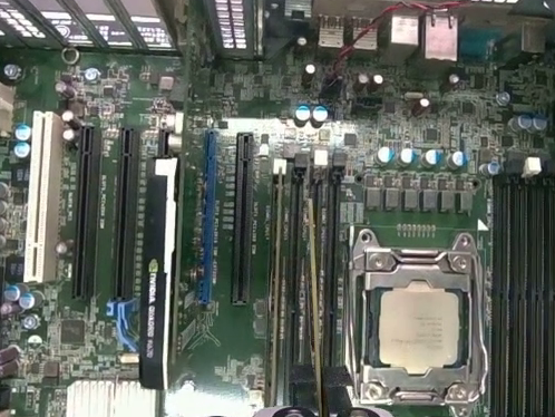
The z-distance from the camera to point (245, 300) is 23 centimeters.
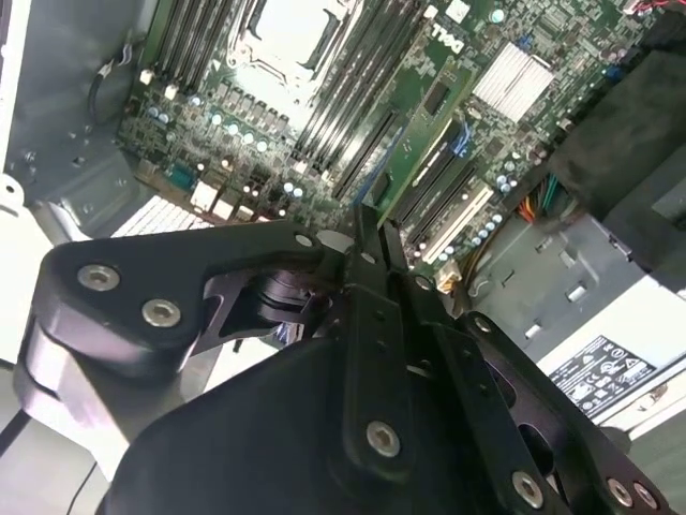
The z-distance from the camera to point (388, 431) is 7 centimeters.
